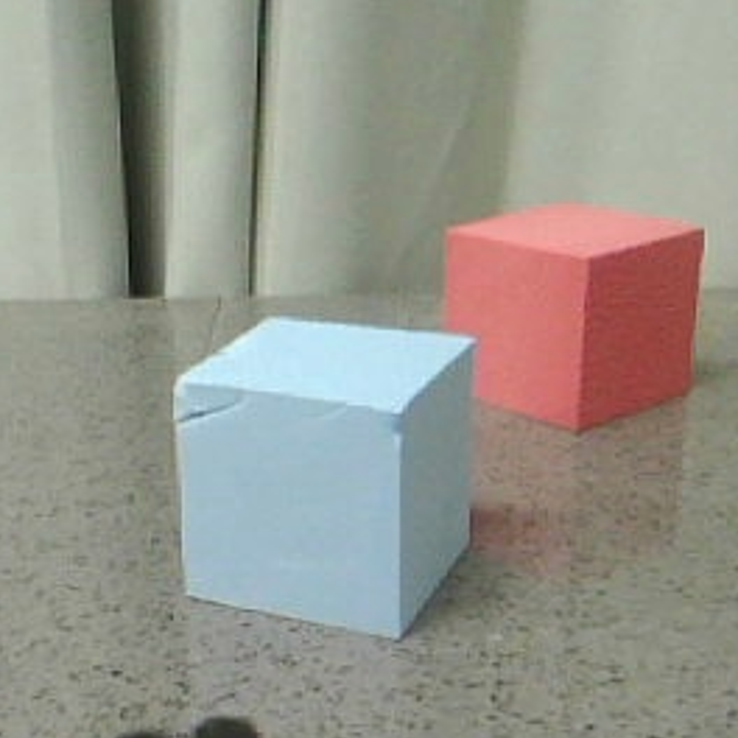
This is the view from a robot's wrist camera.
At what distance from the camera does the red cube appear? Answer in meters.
0.447 m
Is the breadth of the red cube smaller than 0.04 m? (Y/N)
N
